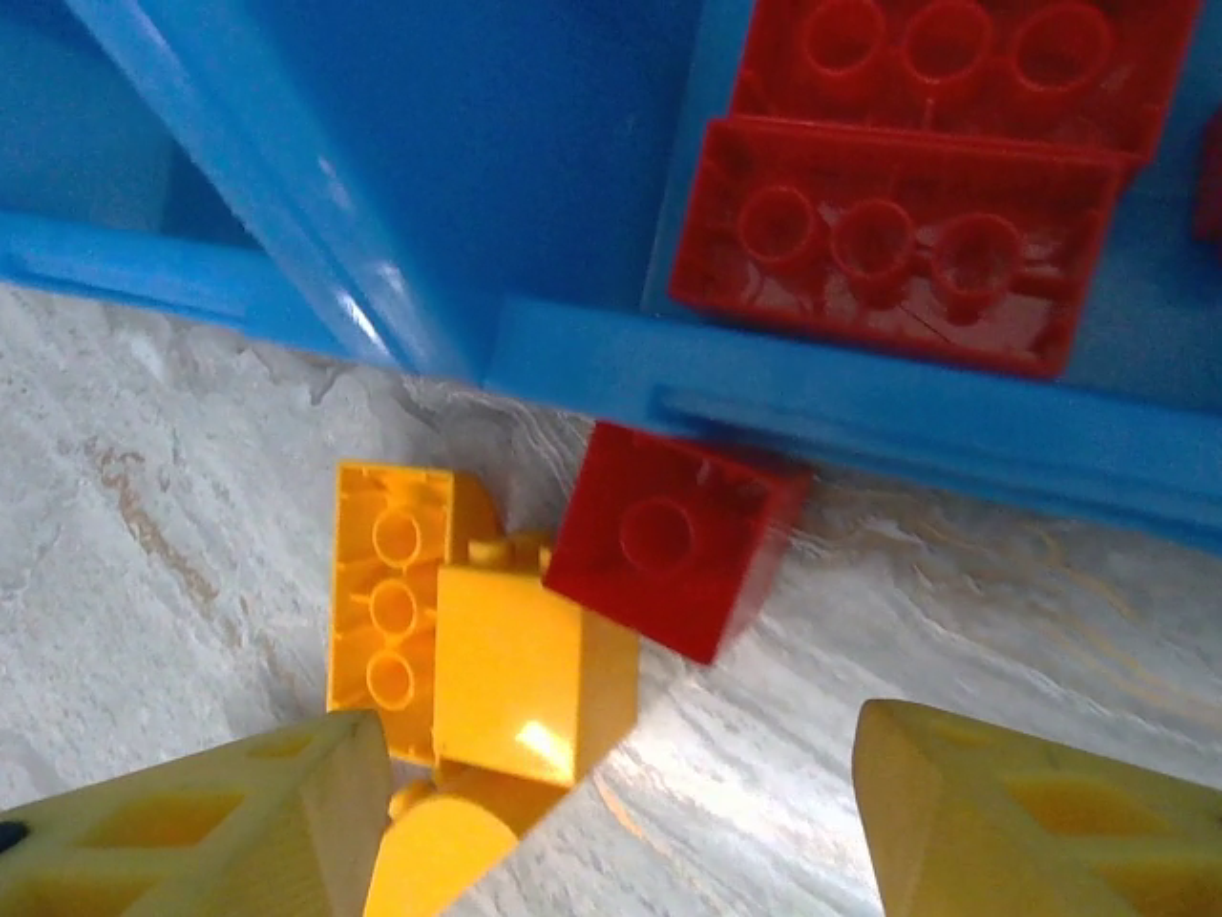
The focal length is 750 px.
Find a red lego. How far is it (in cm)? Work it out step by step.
Location: (909, 243)
Opposite edges: (693, 196), (1092, 270)
Size in the image = √((1092 − 693)² + (270 − 196)²) = 406 px
Real size ≈ 6.2 cm
Depth = focal length × real size / size in the image = 750 × 6.2 / 406 = 11.5 cm
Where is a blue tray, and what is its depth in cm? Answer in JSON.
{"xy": [461, 172], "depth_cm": 9.6}
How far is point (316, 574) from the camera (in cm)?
20.0
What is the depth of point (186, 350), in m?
0.217
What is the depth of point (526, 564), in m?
0.146
